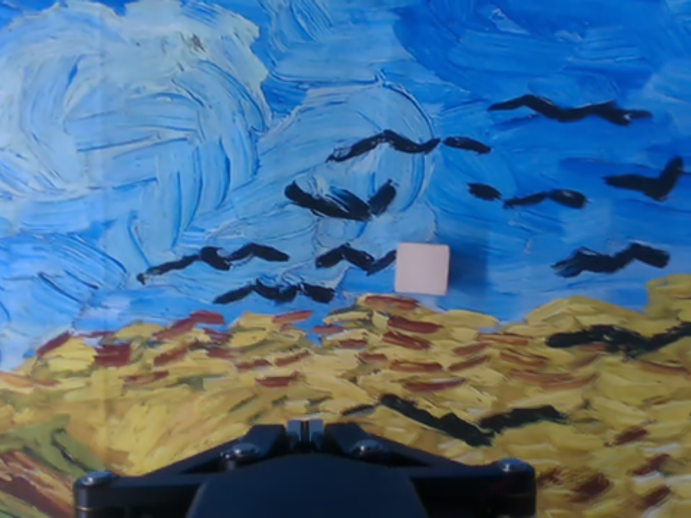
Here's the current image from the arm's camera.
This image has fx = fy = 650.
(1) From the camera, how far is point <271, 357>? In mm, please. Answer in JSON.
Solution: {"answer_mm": 422}
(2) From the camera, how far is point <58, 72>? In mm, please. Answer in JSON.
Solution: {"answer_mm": 418}
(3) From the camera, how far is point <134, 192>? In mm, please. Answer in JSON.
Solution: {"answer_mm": 420}
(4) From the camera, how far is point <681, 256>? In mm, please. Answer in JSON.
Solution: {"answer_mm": 411}
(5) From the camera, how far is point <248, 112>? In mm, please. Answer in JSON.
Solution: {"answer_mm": 416}
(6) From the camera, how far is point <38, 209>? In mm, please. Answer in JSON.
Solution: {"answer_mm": 422}
